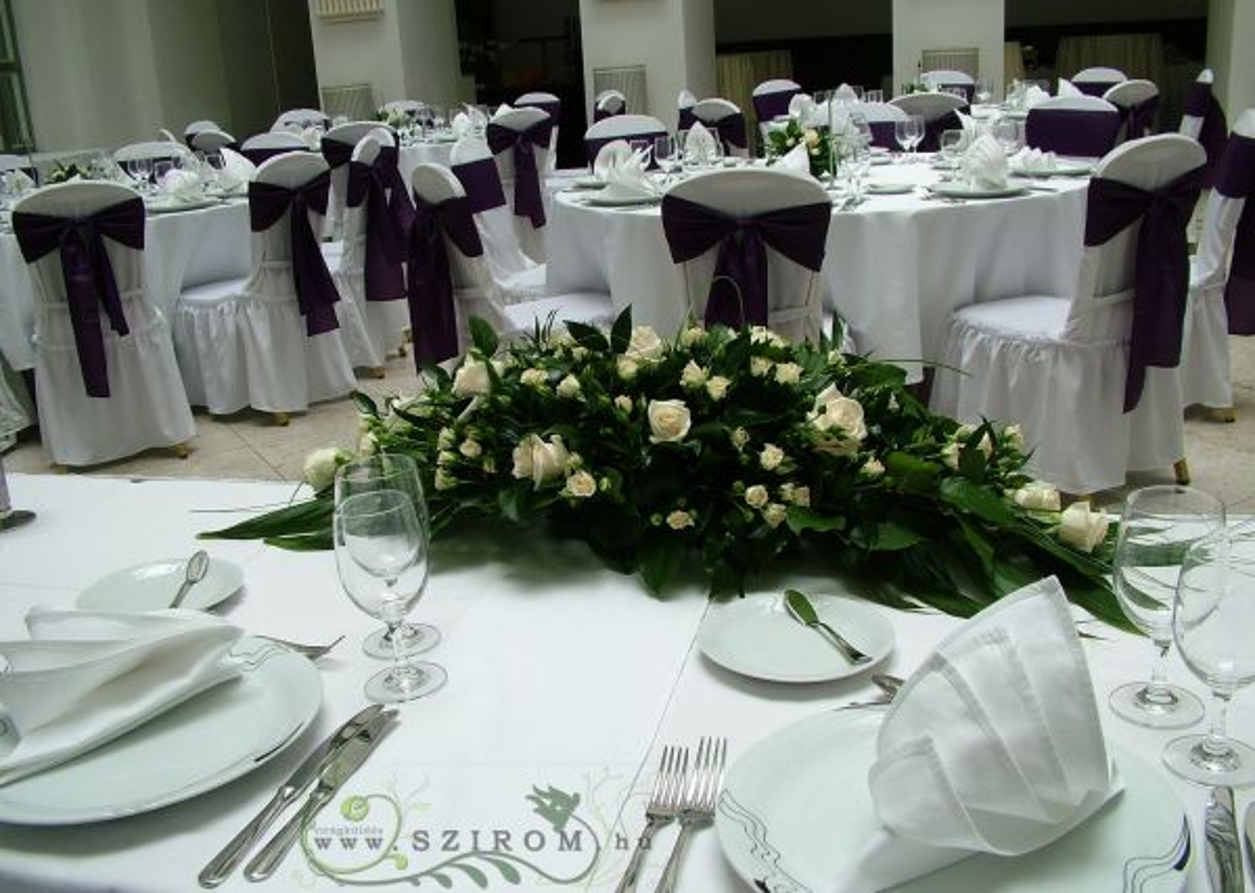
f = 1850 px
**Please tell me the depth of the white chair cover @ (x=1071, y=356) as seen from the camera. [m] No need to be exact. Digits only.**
3.9

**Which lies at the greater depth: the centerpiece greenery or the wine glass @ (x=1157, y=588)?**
centerpiece greenery

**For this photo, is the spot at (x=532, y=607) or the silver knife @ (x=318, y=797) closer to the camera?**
silver knife @ (x=318, y=797)

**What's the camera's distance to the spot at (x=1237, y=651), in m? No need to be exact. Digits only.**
1.5

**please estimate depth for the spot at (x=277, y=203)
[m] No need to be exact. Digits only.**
5.2

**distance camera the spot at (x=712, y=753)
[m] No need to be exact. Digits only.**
1.6

